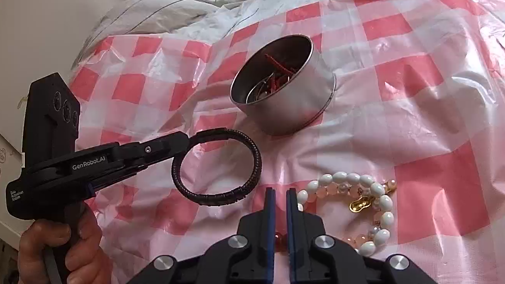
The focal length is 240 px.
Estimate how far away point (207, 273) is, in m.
0.061
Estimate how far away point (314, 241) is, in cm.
7.8
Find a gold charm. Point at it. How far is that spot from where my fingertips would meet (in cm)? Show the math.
Where the fingertips would meet: at (283, 203), depth ~ 12.9 cm
Gold charm: at (362, 202), depth ~ 13.6 cm
Ahead = object depth - fingertip depth = 13.6 - 12.9 = 0.7 cm
Right of the fingertips ~ 4.9 cm
Down from the fingertips ~ 0.3 cm
Distance = sqrt(ahead**2 + right**2 + down**2) = sqrt(0.7**2 + 4.9**2 + 0.3**2) = 5.0 cm
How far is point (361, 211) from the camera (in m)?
0.134
